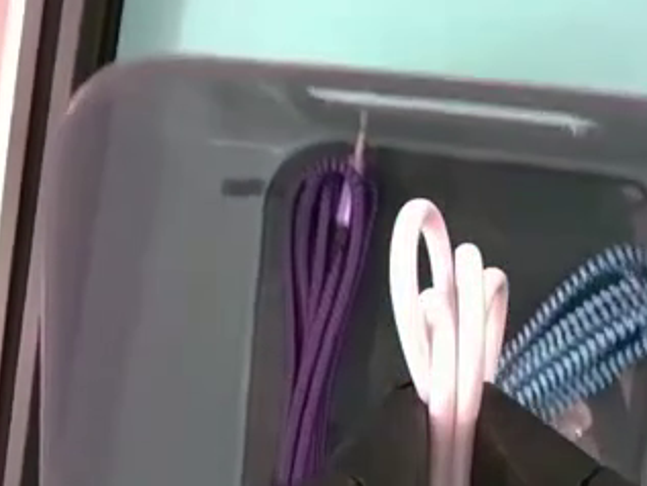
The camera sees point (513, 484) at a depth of 2.7 in.
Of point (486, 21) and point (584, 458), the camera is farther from point (486, 21).
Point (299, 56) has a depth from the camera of 8.2 in.
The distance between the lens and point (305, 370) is 7.3 in.
